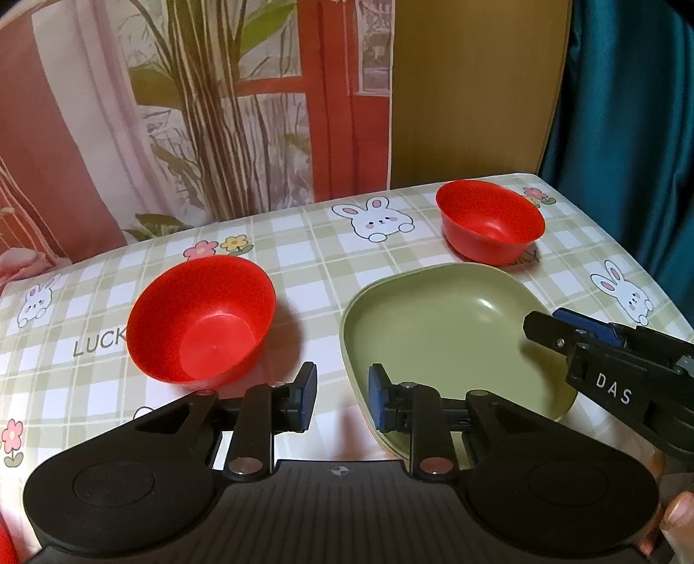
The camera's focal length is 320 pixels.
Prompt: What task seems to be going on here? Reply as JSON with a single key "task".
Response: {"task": "handling tableware on a table, possibly moving bowls onto a plate"}

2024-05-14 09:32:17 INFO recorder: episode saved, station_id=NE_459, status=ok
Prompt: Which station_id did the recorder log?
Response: NE_459

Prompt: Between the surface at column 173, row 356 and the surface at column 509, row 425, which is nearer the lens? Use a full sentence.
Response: Between the surface at column 509, row 425 and the surface at column 173, row 356, the lens is nearest to the surface at column 509, row 425.

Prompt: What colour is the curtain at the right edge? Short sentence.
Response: The curtain on the right is teal blue.

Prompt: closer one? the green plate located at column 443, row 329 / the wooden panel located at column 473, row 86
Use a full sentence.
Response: Of the green plate located at column 443, row 329 and the wooden panel located at column 473, row 86, the one in front from the camera's view is the green plate.

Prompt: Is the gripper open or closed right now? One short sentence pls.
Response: The gripper is open, with a gap between its jaws.

